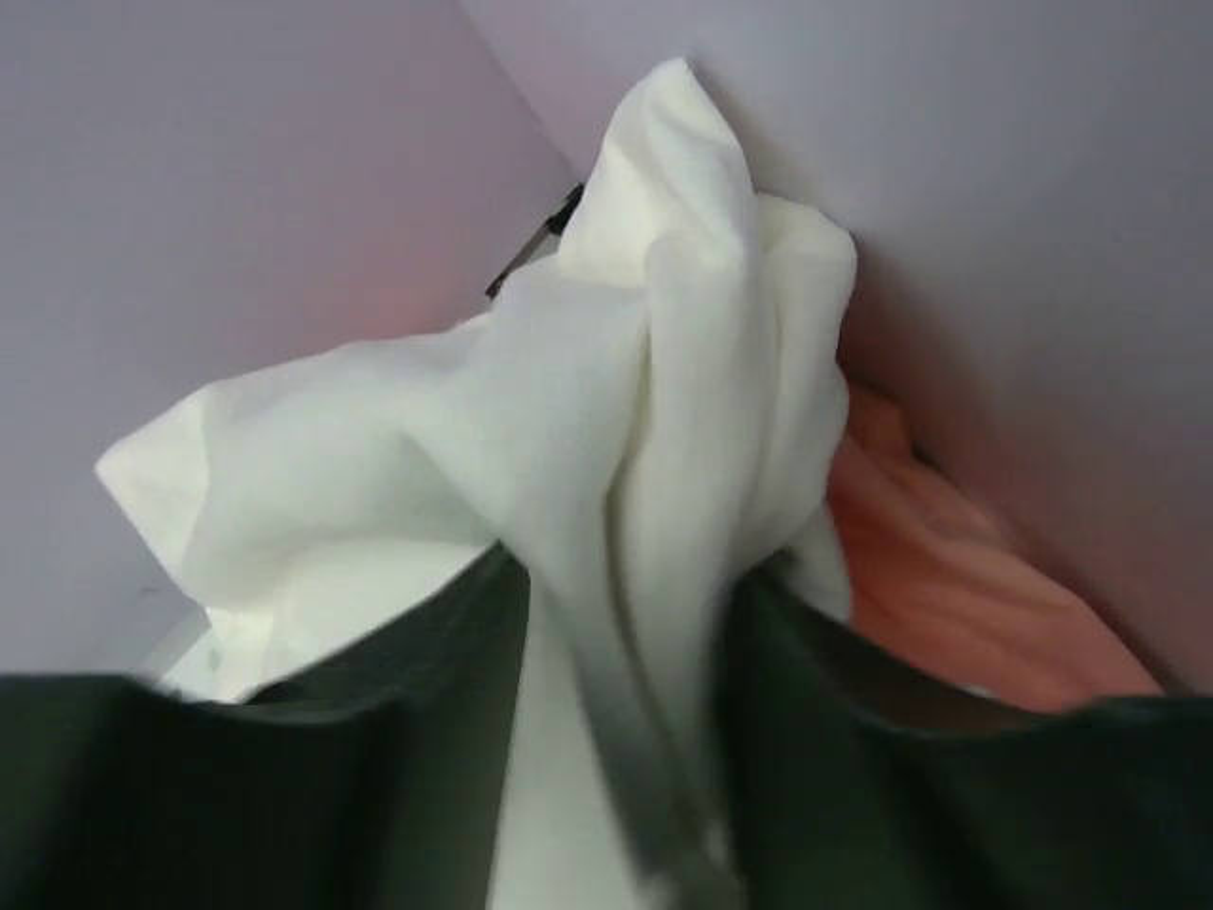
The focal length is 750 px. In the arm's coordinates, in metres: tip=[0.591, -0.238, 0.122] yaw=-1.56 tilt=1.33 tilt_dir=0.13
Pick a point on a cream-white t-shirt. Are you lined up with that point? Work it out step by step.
Cream-white t-shirt: pixel (645, 399)
Spot straight below the gripper: (614, 556)
Error right in the image ≈ 0.019 m
Error up in the image ≈ 0.018 m
Image right, in the arm's axes = (cos(yaw), sin(yaw)) = (cos(-1.56), sin(-1.56)) = (0.011, -1.000)
Image up, in the arm's axes = (-sin(yaw), cos(yaw)) = (1.000, 0.011)
Move = error right × image right + error up × image up = 0.019 × (0.011, -1.000) + 0.018 × (1.000, 0.011) = (0.018, -0.019) m
Target = tip + move = (0.591, -0.238) + (0.018, -0.019) = (0.609, -0.257) m
Length of the move = √(0.018² + (-0.019)²) = 0.026 m
Lined up (within 0.02 m)? 0.026 ≥ 0.02, so no
